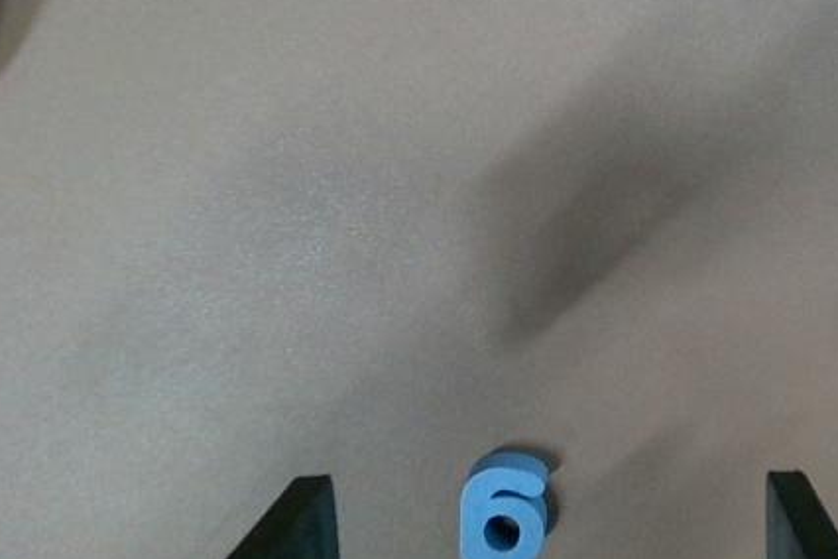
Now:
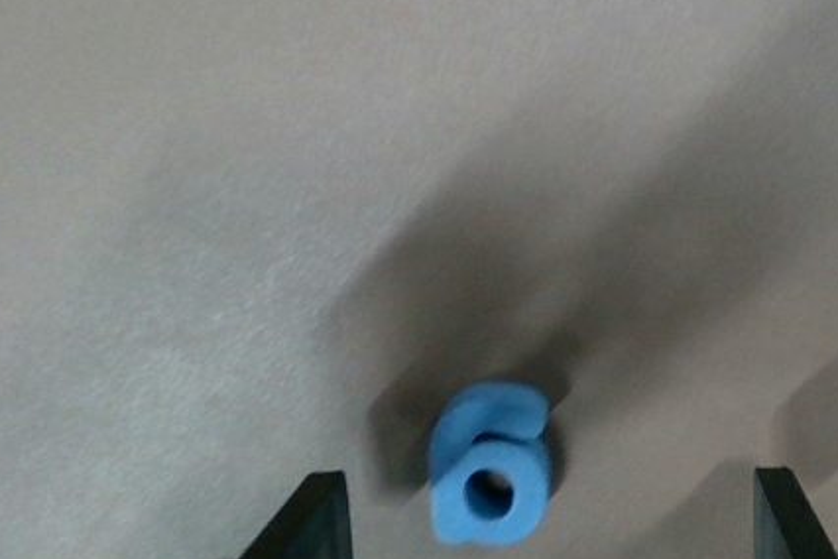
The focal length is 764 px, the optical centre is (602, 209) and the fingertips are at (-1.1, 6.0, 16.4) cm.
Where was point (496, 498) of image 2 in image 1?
[507, 534]
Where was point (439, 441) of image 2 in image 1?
[468, 493]
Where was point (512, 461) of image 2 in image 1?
[520, 511]
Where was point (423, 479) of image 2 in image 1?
[454, 518]
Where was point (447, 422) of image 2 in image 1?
[474, 481]
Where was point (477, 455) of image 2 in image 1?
[494, 505]
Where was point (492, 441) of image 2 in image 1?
[507, 496]
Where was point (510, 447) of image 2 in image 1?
[519, 501]
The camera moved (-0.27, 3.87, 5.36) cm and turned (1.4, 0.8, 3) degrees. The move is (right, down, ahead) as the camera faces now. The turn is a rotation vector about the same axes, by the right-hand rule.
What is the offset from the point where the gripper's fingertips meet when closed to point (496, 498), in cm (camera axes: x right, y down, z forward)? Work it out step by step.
In image 1: (507, 534)
Lens distortion: small
Without the rotation = (507, 534) rotated by (-1.4, -0.8, -3) degrees = (513, 562)
Shift in y = 562 - 498 = 64 px
Pixels from centre = 562 - 209 = 353 px
Depth = (focal length * move down - pixels from centre * move ahead) / shift = (764 * 3.87 - 353 * 5.36) / 64 = (2956.68 - 1892.08) / 64 = 1064.6 / 64 = 16.6 cm
Right of the camera = (x - centre x) * depth / focal length = (496 - 602) * 16.6 / 764 = -2.3 cm
Down from the camera = (y - centre y) * depth / focal length = (498 - 209) * 16.6 / 764 = 6.3 cm
From the fingertips = (right, down, depth) - fingertips = (-2.3, 6.3, 16.6) - (-1.1, 6.0, 16.4) = (-1.2, 0.3, 0.2) cm
Between the fingers? yes
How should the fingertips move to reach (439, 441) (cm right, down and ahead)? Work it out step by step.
In image 1: (468, 493)
Lens distortion: small
Without the rotation = (468, 493) rotated by (-1.4, -0.8, -3) degrees = (471, 522)
Shift in y = 522 - 441 = 81 px
Pixels from centre = 522 - 209 = 313 px
Depth = (focal length * move down - pixels from centre * move ahead) / shift = (764 * 3.87 - 313 * 5.36) / 81 = (2956.68 - 1677.68) / 81 = 1279 / 81 = 15.8 cm
Right of the camera = (x - centre x) * depth / focal length = (439 - 602) * 15.8 / 764 = -3.4 cm
Down from the camera = (y - centre y) * depth / focal length = (441 - 209) * 15.8 / 764 = 4.8 cm
From the fingertips = (right, down, depth) - fingertips = (-3.4, 4.8, 15.8) - (-1.1, 6.0, 16.4) = (-2.3, -1.2, -0.6) cm
Between the fingers? maybe
